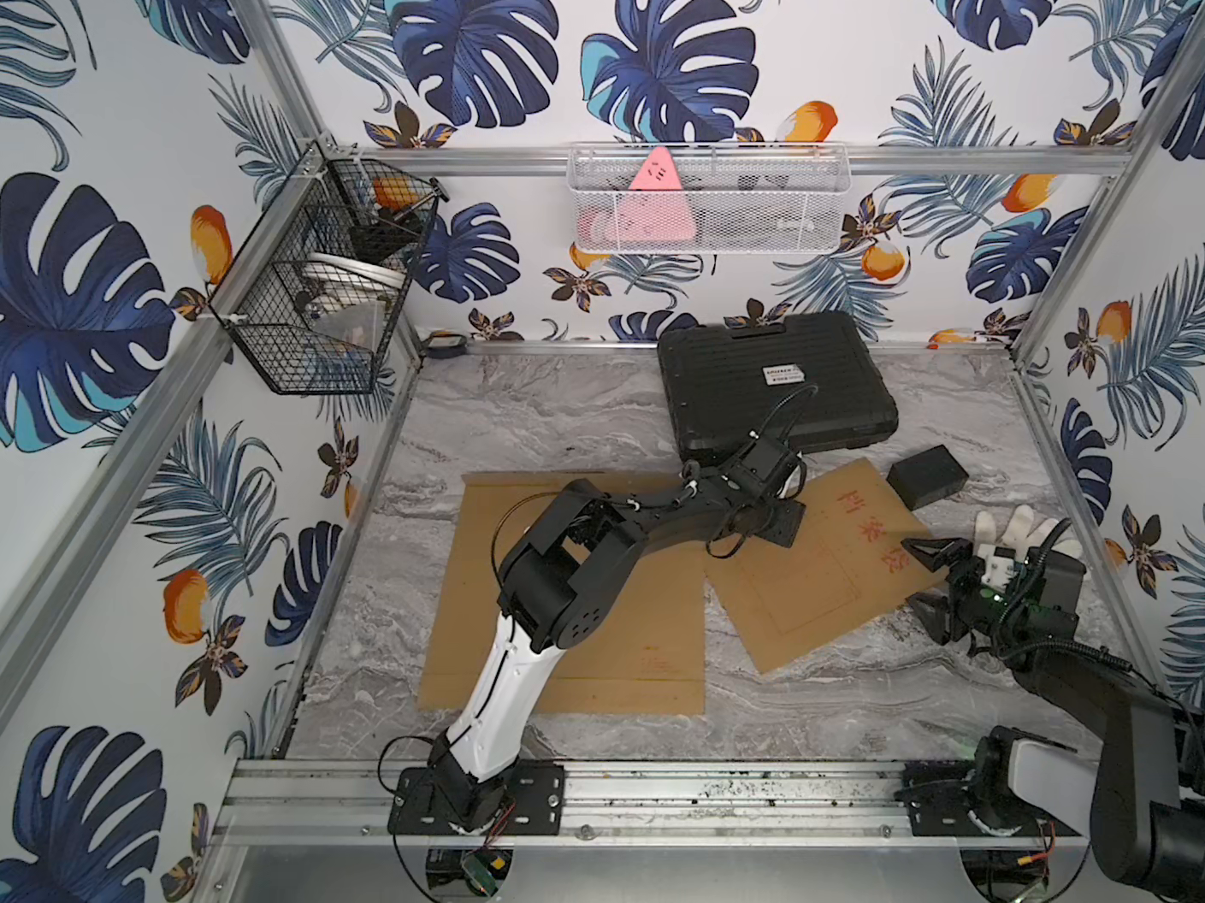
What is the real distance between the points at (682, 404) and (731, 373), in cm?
10.7
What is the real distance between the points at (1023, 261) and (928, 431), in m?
0.35
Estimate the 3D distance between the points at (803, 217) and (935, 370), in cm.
48.6
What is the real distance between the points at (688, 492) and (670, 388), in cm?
45.2
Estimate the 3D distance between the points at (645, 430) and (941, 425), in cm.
52.5
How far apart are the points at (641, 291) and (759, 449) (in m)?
0.50
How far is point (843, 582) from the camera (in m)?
0.94
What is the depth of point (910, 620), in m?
0.91
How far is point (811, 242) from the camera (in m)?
0.93
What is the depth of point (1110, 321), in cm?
103.1
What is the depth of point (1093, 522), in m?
1.07
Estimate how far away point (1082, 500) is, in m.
1.09
